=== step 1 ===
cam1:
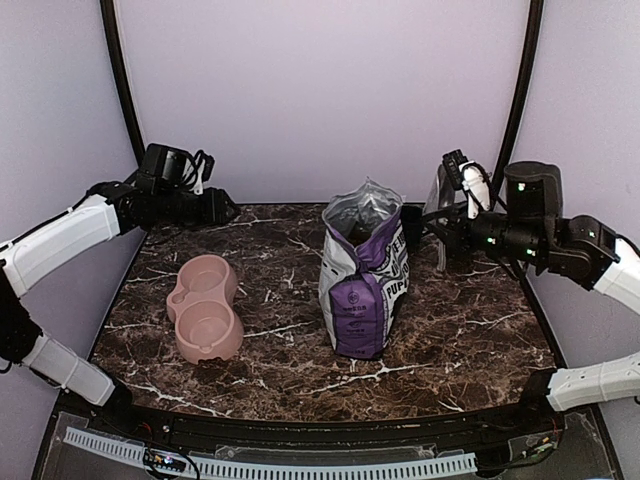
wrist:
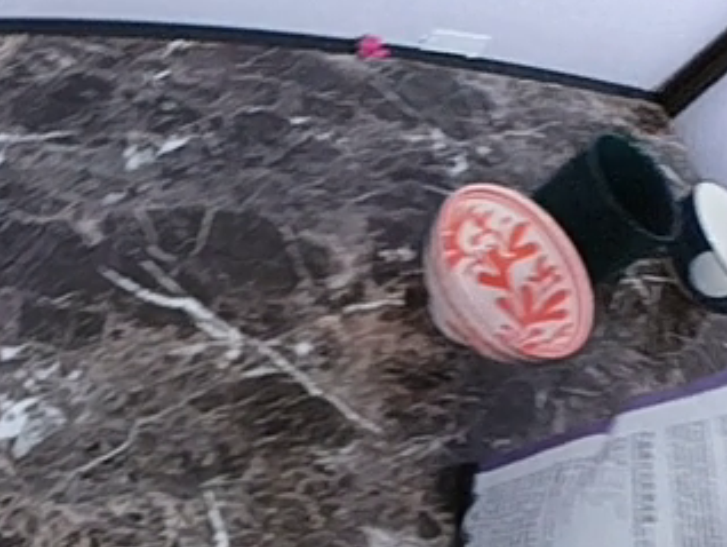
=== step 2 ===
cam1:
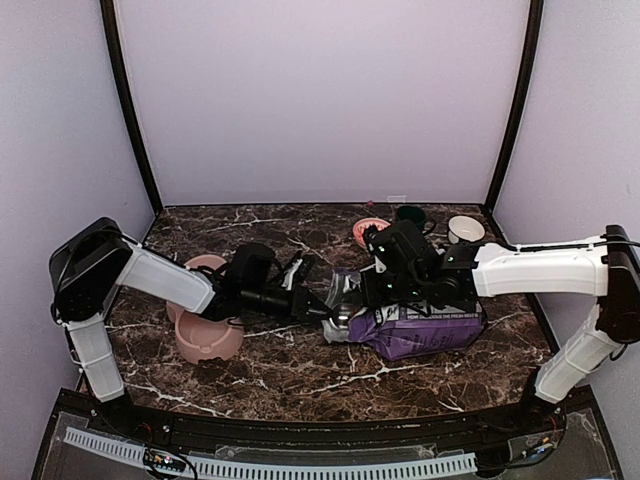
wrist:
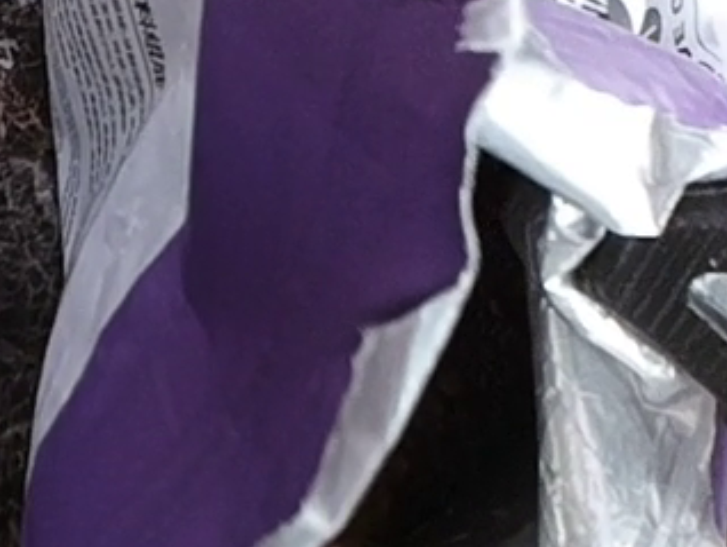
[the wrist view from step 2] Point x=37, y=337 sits 16.9 centimeters from the camera.
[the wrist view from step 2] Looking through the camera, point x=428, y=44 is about 7.2 centimeters away.
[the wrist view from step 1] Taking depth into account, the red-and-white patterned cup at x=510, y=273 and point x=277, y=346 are 17.3 centimeters apart.
